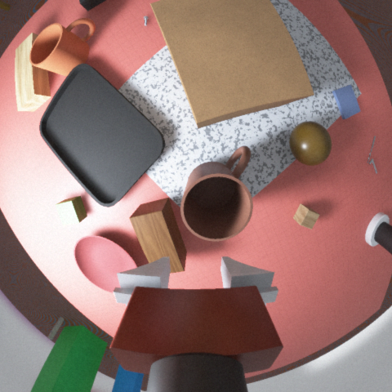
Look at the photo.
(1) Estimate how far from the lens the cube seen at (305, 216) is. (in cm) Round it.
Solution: The camera is 26 centimeters from the cube seen at (305, 216).
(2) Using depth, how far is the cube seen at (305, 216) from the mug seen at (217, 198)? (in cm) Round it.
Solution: That's roughly 15 centimeters.
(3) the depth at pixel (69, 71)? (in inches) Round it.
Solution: Around 8 inches.
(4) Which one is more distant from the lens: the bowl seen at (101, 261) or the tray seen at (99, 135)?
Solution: The bowl lies farther out.
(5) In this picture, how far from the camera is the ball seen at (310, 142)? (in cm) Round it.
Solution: I'd estimate 19 centimeters.
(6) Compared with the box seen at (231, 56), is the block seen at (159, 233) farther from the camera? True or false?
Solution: True
